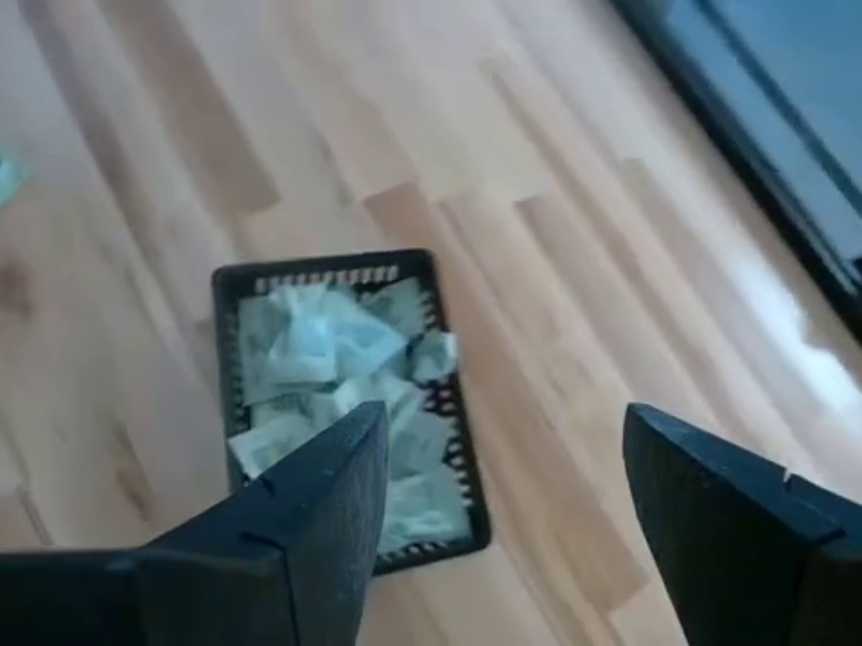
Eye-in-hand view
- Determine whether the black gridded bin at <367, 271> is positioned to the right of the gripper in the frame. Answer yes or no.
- no
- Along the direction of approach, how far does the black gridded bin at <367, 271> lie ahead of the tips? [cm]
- roughly 21 cm
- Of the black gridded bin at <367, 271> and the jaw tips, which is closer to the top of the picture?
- the black gridded bin at <367, 271>
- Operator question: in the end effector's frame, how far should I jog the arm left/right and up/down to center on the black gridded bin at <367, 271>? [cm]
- 6 cm to the left / 3 cm down
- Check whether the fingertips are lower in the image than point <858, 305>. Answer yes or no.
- yes
